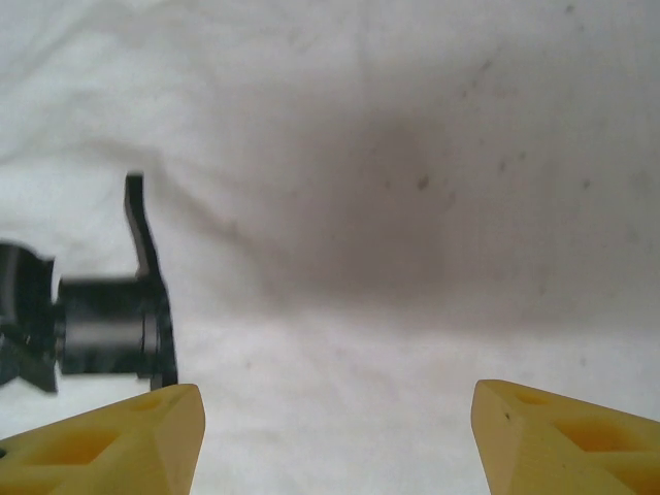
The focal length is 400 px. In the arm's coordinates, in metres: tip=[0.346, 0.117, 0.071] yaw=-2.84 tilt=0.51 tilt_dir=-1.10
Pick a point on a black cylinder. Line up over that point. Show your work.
Black cylinder: at (114, 330)
Where the gripper would land: (351, 352)
Gap right in the picture ~ -0.093 m
Gap up in the picture ~ 0.008 m
Picture right, in the arm's axes = (cos(yaw), sin(yaw)) = (cos(-2.84), sin(-2.84)) = (-0.955, -0.297)
Picture up, in the arm's axes = (-sin(yaw), cos(yaw)) = (0.297, -0.955)
Move = gap right * picture right + gap up * picture up = -0.093 * (-0.955, -0.297) + 0.008 * (0.297, -0.955) = (0.091, 0.020) m
New position = tip + move = (0.346, 0.117) + (0.091, 0.020) = (0.437, 0.137) m
Length of the move = sqrt(0.091**2 + 0.020**2) = 0.093 m
Lined up already (within 0.02 m)? 0.093 >= 0.02, so no
